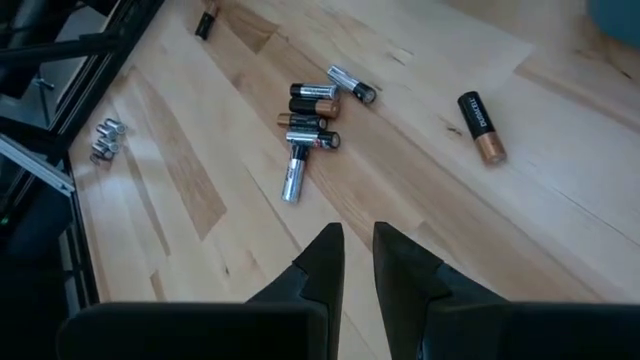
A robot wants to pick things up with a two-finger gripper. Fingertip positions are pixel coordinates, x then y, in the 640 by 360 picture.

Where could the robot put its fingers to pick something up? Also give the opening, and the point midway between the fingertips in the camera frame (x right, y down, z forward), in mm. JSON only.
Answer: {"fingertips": [[309, 78], [319, 160]], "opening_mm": 86, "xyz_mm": [-10, -60, 289]}

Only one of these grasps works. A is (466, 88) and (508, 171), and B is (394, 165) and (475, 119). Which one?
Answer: A

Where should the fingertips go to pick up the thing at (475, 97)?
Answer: [[454, 141], [510, 117]]

